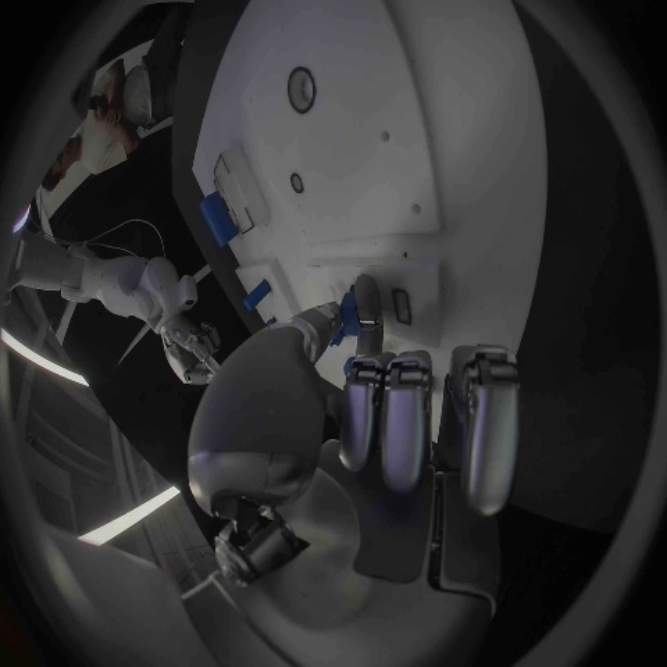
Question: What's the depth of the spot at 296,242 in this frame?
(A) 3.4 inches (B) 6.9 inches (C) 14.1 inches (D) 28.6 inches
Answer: B

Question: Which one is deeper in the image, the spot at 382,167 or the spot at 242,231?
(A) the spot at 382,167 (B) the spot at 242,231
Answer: B

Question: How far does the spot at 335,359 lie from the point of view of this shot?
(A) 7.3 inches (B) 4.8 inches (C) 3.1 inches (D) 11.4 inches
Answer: D

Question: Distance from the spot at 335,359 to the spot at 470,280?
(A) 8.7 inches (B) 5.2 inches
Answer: A

